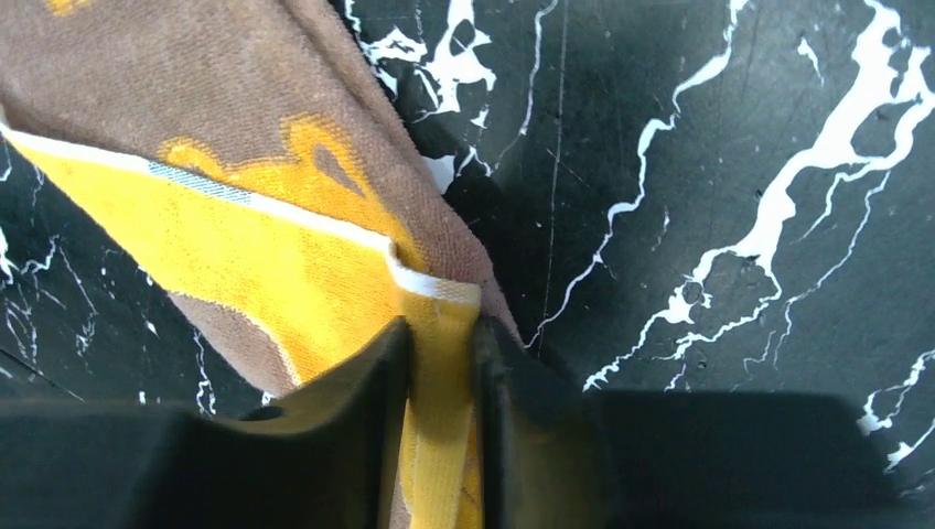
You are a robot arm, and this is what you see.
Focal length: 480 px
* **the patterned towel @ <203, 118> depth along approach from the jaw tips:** 6.3 centimeters
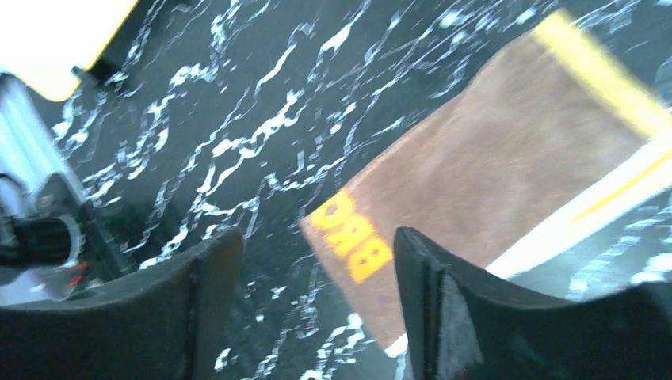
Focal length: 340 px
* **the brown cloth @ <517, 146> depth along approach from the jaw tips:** 9.6 centimeters
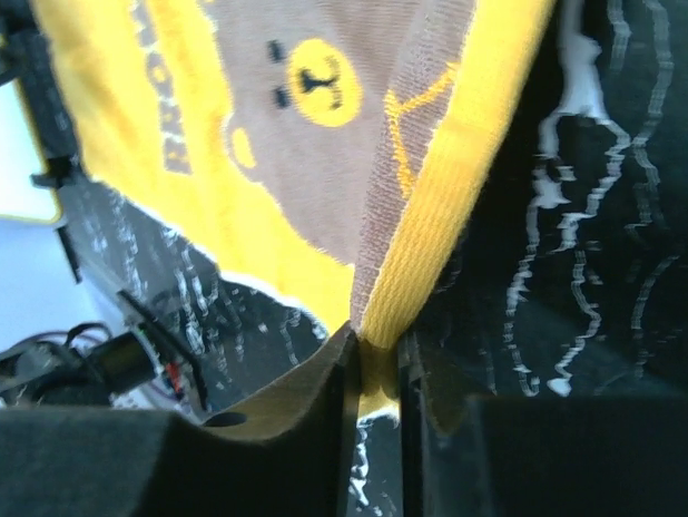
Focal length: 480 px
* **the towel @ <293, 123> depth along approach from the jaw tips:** 10.5 centimeters
